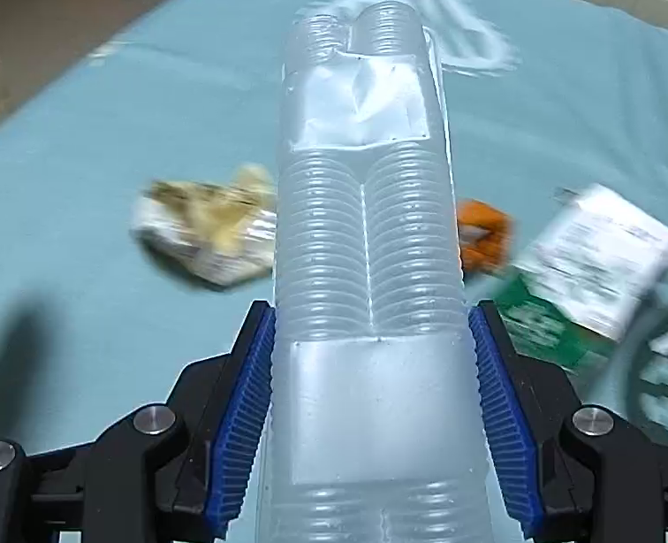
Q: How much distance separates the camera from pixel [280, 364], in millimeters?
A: That's 118 mm.
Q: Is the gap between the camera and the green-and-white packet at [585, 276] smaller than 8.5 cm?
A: no
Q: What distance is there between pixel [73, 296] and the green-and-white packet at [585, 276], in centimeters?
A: Best guess: 23 cm.
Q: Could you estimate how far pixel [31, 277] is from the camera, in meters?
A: About 0.24 m.
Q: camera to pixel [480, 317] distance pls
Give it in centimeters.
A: Looks like 12 cm.
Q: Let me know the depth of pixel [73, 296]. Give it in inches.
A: Roughly 9 in from the viewpoint.
